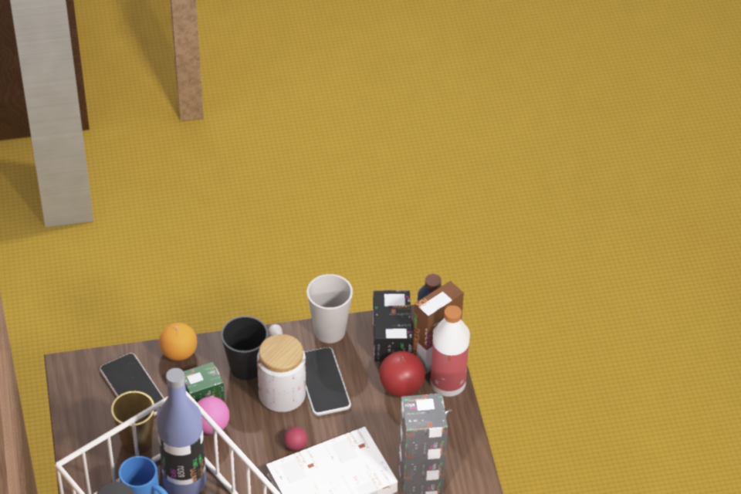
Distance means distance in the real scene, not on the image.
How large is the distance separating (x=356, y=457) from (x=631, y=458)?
4.469 feet

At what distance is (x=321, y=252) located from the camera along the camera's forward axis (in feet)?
17.16

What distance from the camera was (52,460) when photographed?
4.79m

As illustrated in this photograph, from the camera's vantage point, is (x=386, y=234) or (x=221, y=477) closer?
(x=221, y=477)

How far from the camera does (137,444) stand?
3568 millimetres

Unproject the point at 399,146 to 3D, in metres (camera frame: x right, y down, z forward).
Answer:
(0.077, -0.269, 5.483)

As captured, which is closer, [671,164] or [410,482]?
[410,482]

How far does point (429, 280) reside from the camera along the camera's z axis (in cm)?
374.8

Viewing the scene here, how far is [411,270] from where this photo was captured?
519.3cm

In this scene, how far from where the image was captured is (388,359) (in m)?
3.72

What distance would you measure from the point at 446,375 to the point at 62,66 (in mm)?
1593

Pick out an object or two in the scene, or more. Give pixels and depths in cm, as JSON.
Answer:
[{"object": "ball", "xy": [296, 438], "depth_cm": 363.5}]

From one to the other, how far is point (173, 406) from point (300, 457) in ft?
0.97

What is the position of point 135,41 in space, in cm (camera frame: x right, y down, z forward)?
(-65.7, -57.5, 573.9)

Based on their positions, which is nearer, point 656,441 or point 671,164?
point 656,441

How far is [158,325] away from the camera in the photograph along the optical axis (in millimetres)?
5062

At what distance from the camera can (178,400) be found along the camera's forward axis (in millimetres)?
3420

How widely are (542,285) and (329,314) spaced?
1.50 metres
